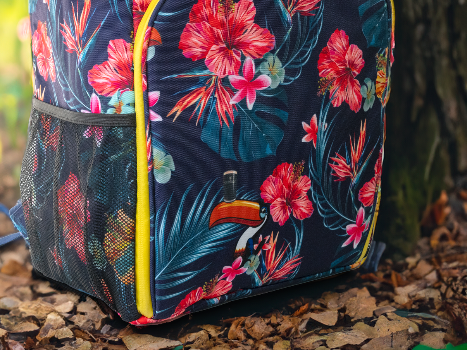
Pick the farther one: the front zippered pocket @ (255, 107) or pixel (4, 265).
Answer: pixel (4, 265)
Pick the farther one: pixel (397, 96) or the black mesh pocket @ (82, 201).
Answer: pixel (397, 96)
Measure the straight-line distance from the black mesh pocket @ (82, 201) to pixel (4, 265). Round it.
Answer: 21 cm
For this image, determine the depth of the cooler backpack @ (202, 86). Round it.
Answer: 73 cm
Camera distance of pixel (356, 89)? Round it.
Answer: 80 cm
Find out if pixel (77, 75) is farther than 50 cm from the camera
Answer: yes
